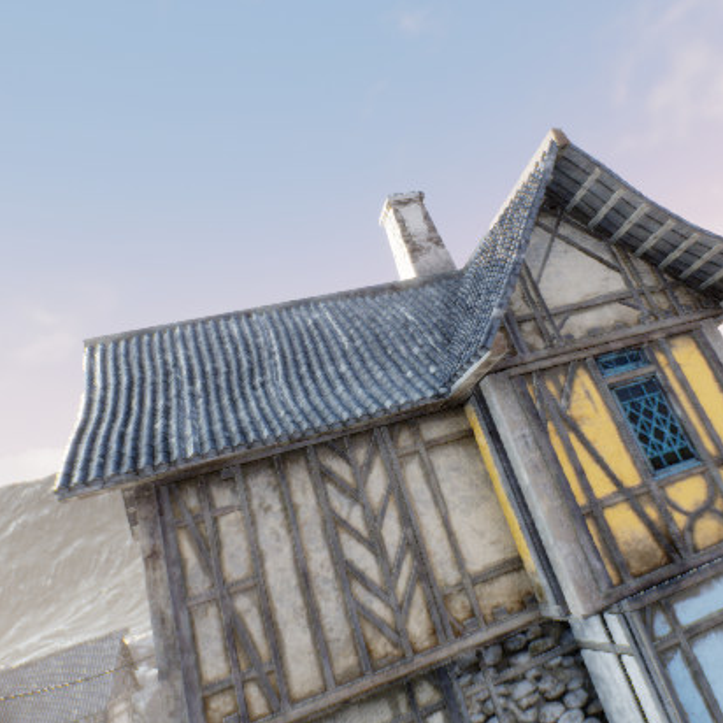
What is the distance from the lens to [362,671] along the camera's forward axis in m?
6.93

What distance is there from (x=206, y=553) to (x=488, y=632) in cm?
359

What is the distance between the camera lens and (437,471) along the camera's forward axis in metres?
7.95

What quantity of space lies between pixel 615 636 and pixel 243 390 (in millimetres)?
5824

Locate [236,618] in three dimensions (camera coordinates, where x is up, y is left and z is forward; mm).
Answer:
(-2939, 1439, 6877)

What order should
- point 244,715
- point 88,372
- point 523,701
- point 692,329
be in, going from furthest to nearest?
point 88,372, point 692,329, point 523,701, point 244,715

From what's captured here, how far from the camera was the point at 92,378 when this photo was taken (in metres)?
8.91

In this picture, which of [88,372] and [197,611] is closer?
[197,611]

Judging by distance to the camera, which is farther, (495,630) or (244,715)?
(495,630)

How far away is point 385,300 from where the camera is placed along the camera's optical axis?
424 inches

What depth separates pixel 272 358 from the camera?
927cm

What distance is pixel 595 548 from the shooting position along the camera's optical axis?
6.95 meters

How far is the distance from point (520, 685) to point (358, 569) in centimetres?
267

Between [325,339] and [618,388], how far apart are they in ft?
15.3

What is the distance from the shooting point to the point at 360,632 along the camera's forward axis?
7.04 metres

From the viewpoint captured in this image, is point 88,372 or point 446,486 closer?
point 446,486

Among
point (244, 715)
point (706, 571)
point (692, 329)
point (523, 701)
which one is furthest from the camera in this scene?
point (692, 329)

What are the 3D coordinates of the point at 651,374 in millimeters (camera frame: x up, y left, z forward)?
(-174, -4214, 8074)

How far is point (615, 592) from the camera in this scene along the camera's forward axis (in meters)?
6.79

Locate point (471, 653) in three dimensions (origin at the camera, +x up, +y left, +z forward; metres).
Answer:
(-3.79, -1.45, 7.74)

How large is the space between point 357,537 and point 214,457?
6.79 feet

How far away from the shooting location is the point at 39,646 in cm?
8021

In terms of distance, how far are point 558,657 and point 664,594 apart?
6.17 feet
